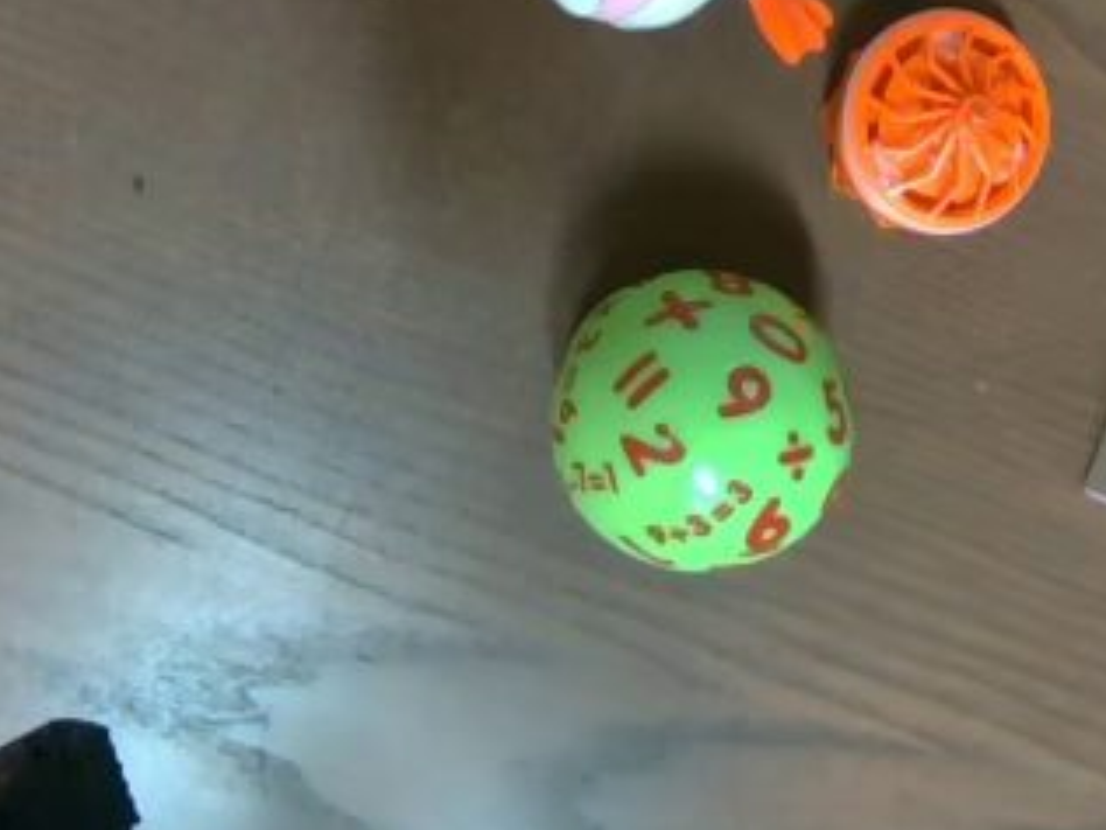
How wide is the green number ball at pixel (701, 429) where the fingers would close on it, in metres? 0.062 metres.
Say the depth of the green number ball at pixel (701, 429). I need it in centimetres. 22.1 centimetres.
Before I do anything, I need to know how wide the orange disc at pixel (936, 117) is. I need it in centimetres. 5.2 centimetres.
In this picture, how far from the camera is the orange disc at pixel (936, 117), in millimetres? 263 millimetres.
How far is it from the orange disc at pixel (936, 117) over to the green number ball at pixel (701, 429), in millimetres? 99 millimetres.
